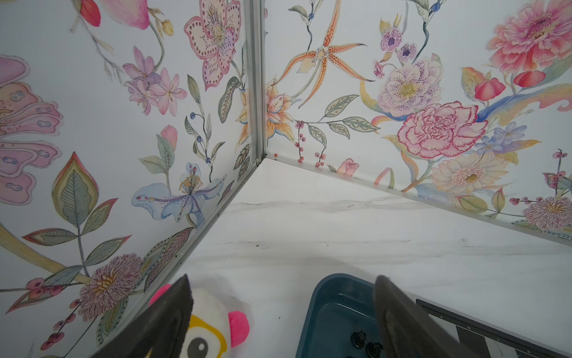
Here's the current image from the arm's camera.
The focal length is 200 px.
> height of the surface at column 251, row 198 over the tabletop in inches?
0.0 inches
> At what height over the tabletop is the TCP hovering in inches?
10.1 inches
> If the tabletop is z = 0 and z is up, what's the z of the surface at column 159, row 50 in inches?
11.6 inches
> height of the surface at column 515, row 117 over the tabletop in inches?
8.1 inches
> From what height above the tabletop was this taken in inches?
14.0 inches
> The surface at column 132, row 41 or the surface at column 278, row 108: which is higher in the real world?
the surface at column 132, row 41
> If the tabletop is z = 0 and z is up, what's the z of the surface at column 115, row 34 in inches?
12.4 inches
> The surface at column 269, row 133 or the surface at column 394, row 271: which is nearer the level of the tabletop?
the surface at column 394, row 271
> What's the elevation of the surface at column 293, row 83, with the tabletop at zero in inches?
7.8 inches
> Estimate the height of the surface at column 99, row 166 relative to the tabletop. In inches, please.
7.5 inches
